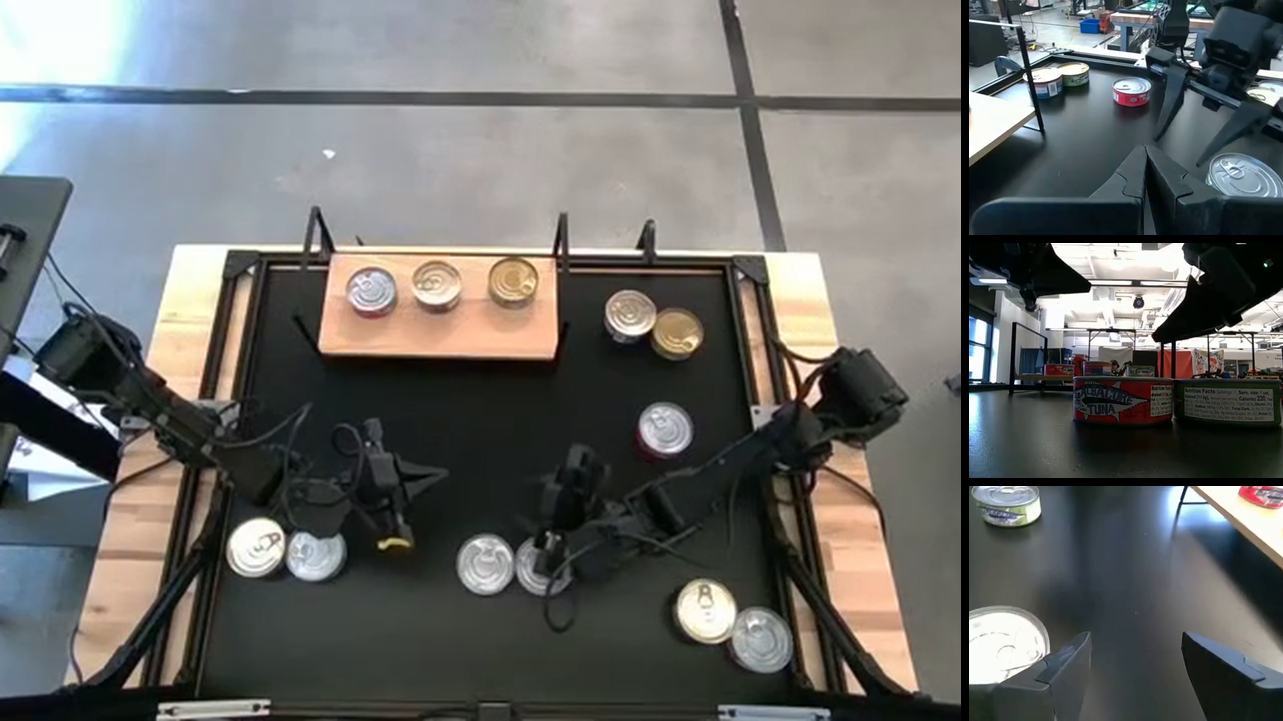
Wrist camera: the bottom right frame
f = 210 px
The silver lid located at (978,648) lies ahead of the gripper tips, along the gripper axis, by 0.034 m.
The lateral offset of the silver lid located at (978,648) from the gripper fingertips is 0.111 m to the left.
